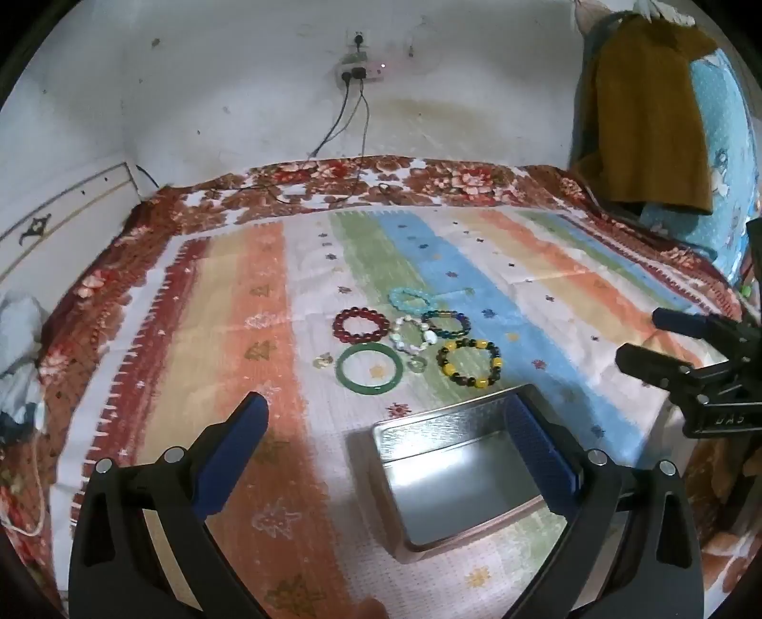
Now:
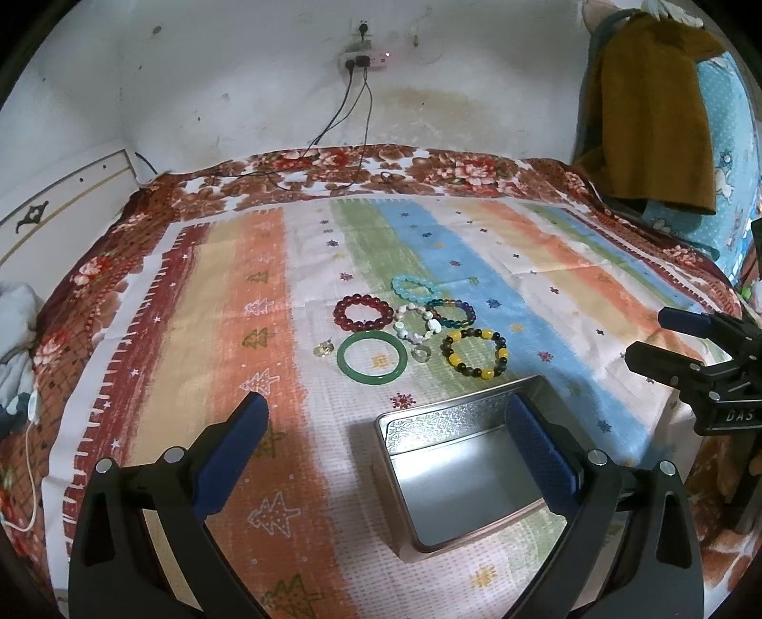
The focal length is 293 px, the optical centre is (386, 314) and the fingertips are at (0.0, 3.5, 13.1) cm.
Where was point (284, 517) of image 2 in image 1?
[285, 521]
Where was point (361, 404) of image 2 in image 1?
[360, 413]
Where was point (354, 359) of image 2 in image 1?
[352, 370]
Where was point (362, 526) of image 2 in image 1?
[361, 529]
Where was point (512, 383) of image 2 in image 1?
[504, 391]
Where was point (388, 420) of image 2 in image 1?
[383, 428]
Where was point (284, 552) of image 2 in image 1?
[286, 554]
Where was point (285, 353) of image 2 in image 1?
[286, 365]
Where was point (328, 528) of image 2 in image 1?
[329, 531]
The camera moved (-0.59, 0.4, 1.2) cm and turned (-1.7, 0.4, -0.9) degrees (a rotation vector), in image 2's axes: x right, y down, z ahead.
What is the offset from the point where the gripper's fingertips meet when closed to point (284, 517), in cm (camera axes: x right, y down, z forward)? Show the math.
Same point in image 1: (285, 521)
Lens distortion: too large to triangulate
Depth by eye ≈ 16.8 cm
Right of the camera ≈ -7.5 cm
Down from the camera ≈ 15.0 cm
From the fingertips = (right, down, depth) - fingertips = (-7.5, 15.0, 16.8) - (0.0, 3.5, 13.1) = (-7.5, 11.5, 3.7) cm
Between the fingers? no
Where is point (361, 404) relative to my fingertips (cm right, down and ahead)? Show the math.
Same point in image 1: (360, 413)
Lens distortion: small
Corrected for the turn = (360, 413) rotated by (1.7, -0.4, 0.9) degrees = (357, 403)
Shift in x = 357 - 361 = -4 px, too small to triangulate
Depth by eye ≈ 26.3 cm
Right of the camera ≈ -2.3 cm
Down from the camera ≈ 8.3 cm
From the fingertips = (right, down, depth) - fingertips = (-2.3, 8.3, 26.3) - (0.0, 3.5, 13.1) = (-2.3, 4.8, 13.2) cm
Between the fingers? no
